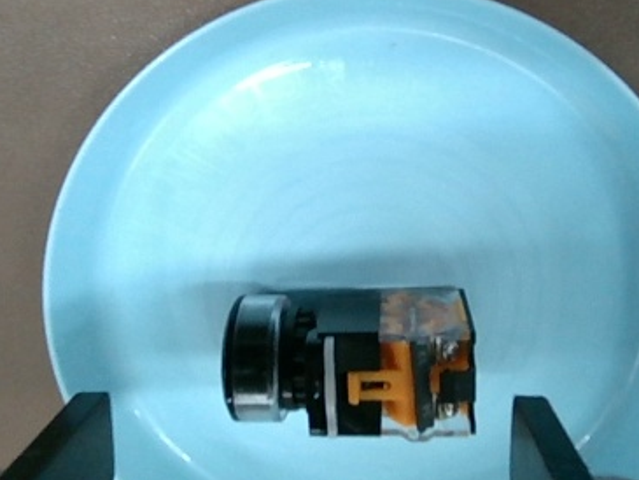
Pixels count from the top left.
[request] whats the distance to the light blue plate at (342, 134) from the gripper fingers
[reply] 3.1 in
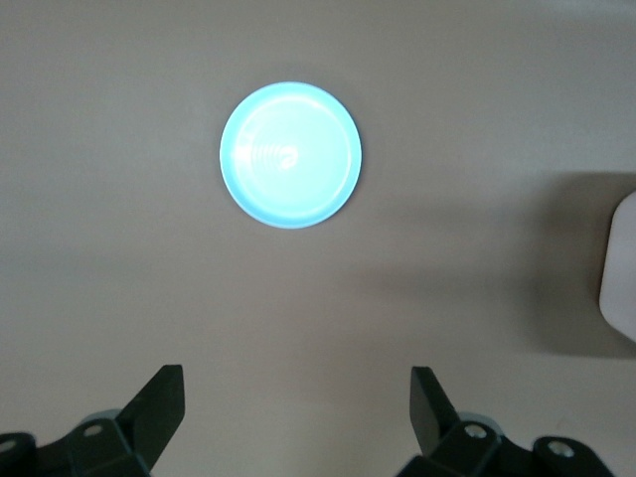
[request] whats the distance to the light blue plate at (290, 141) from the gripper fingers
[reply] 15.7 in
